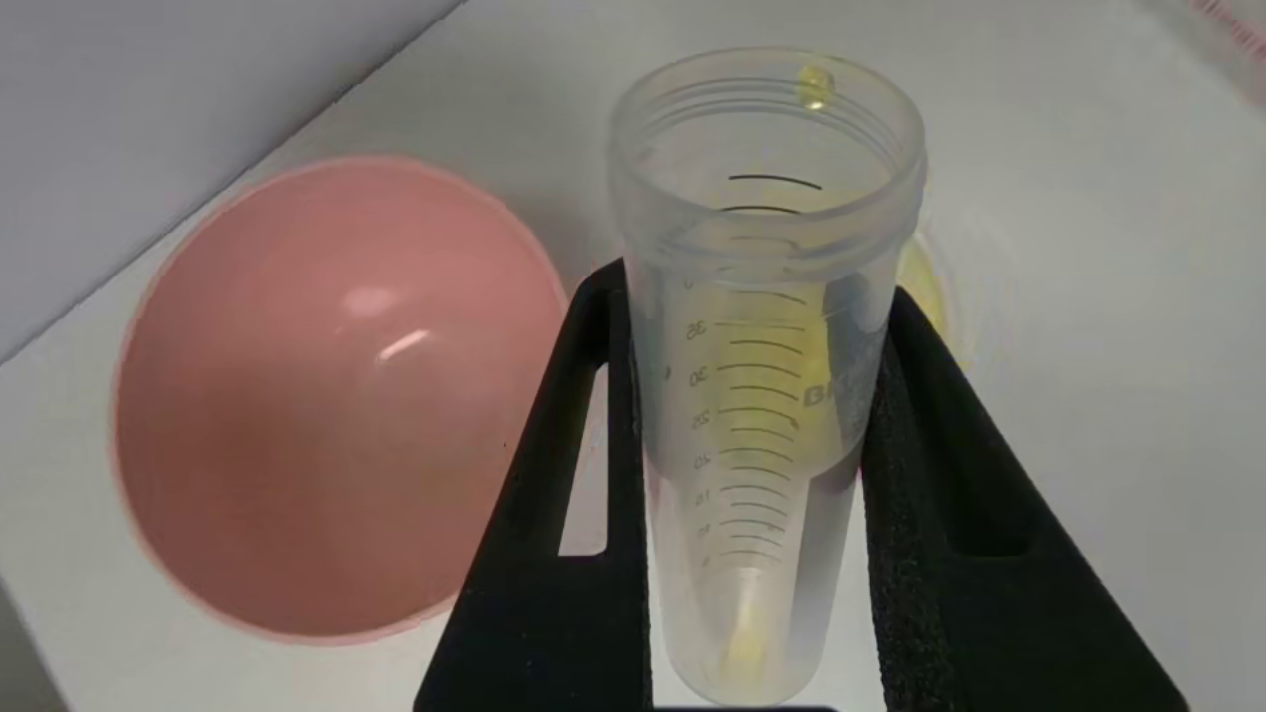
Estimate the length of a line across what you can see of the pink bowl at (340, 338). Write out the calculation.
Real span ≈ 14.8 cm
Edges: (227, 617), (417, 163)
Apparent span = √((417 - 227)² + (617 - 163)²) = 492 px
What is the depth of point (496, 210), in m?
0.272
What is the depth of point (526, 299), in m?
0.301
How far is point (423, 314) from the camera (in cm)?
33.2
